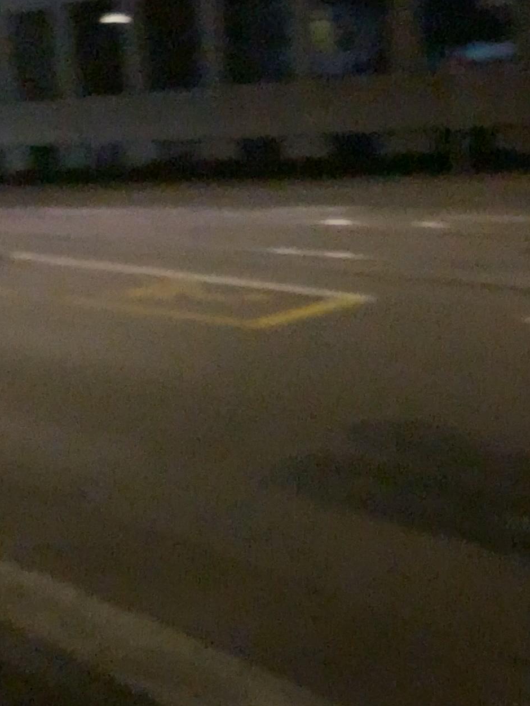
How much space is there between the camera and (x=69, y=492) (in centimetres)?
445

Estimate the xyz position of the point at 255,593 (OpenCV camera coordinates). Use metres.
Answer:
(-0.04, 0.90, 3.39)

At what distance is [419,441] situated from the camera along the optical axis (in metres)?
4.53

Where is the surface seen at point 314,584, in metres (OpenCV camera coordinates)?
(0.19, 0.88, 3.41)

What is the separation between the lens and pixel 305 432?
4787 millimetres

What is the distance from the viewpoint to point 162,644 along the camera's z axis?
2917mm

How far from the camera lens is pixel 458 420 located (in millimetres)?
4665

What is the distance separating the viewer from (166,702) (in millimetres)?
2581

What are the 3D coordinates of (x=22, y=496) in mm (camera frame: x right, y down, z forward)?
(-1159, 687, 4387)

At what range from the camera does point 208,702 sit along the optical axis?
2.58 m

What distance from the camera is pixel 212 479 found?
14.8 feet

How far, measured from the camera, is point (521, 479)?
4.02 meters
